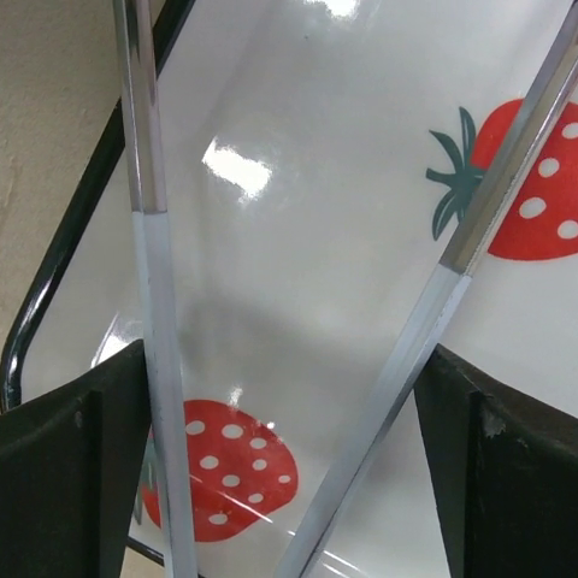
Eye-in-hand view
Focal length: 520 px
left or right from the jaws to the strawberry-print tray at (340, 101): right
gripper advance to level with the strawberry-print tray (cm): 6
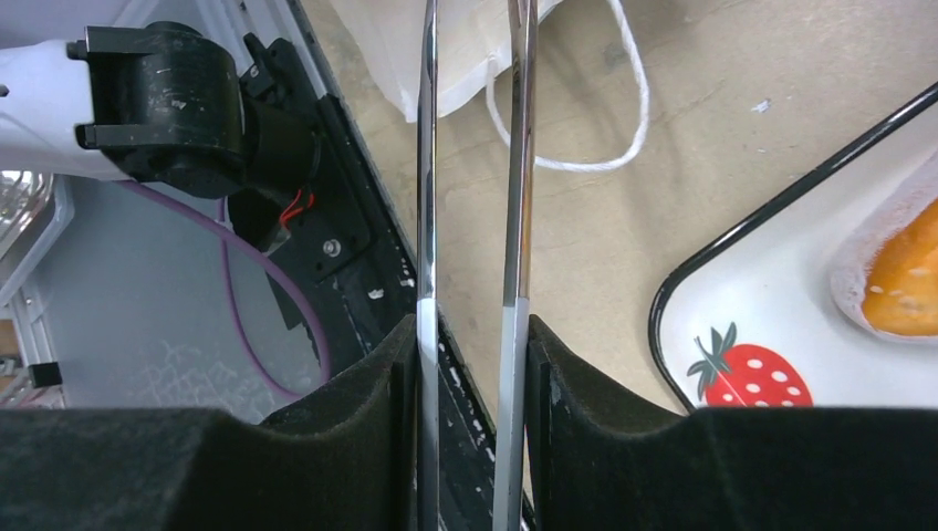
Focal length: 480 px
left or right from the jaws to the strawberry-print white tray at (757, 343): right
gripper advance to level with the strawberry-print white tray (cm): 4
